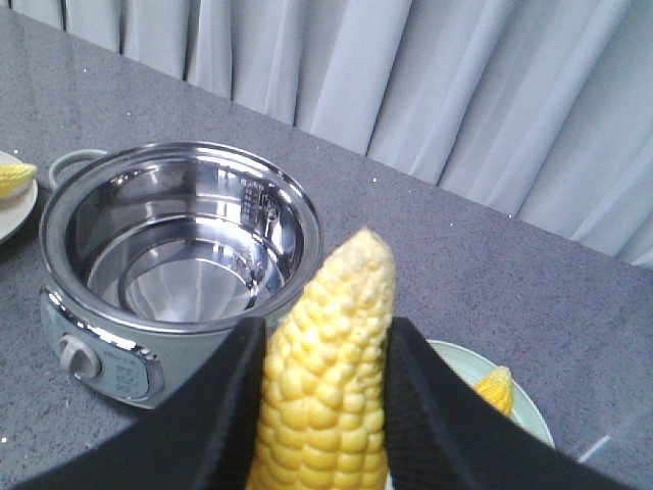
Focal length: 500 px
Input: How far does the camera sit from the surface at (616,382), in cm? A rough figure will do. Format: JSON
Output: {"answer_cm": 58}
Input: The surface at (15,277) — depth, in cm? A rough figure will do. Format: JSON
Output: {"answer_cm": 53}
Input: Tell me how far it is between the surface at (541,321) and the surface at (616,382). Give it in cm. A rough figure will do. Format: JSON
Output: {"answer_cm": 10}
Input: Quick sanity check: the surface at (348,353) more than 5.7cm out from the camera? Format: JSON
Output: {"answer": true}
